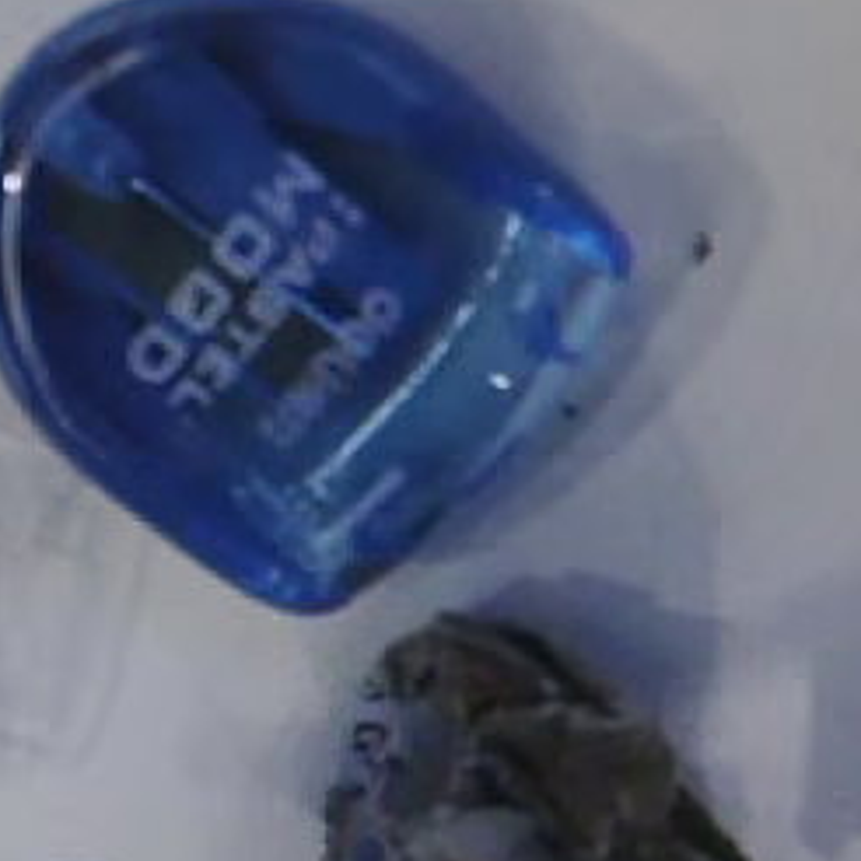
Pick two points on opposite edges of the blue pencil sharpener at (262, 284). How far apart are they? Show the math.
Actual span ≈ 3.6 cm
Endpoints: (82, 474), (461, 76)
Apparent span = √((461 − 82)² + (474 − 76)²) = 550 px
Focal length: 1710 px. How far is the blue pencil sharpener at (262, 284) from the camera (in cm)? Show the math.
Distance from the camera = focal length × actual span ÷ apparent span = 1710 × 3.6 ÷ 550 = 11.2 cm
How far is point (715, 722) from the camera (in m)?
0.14
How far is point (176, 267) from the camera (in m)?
0.11
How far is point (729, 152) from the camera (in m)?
0.13
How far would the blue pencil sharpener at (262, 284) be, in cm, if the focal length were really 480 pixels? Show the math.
Distance from the camera = focal length × actual span ÷ apparent span = 480 × 3.6 ÷ 550 = 3.1 cm
